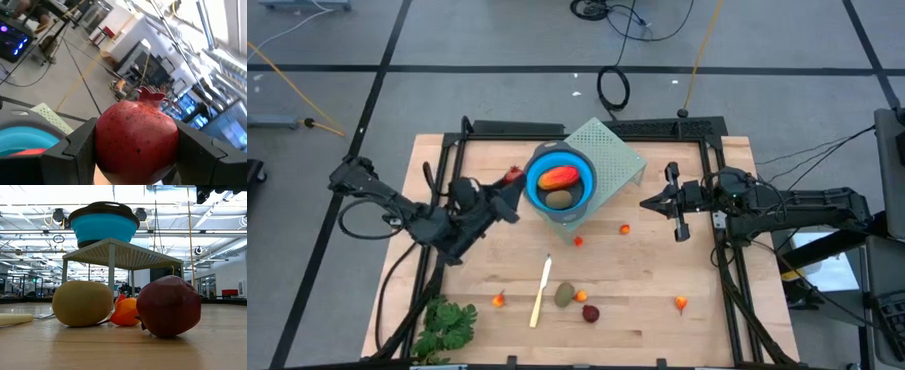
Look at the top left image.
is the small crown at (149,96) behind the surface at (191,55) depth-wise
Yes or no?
no

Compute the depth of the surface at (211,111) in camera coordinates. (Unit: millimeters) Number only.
1180

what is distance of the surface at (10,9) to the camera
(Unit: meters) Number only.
2.15

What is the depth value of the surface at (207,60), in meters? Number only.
5.00

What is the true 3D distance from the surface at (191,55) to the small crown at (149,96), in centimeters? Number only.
552

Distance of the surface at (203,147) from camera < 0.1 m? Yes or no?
yes

